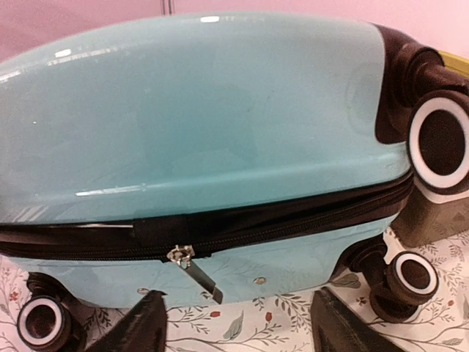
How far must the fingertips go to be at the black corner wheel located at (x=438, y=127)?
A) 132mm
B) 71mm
A
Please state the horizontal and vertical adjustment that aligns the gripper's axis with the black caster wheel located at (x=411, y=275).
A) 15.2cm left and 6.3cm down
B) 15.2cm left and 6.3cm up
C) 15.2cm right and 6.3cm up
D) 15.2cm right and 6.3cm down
D
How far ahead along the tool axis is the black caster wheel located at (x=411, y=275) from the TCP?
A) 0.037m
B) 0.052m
B
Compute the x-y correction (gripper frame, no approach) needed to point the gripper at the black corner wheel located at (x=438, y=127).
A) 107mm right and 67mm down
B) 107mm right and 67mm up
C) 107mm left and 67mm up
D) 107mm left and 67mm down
B
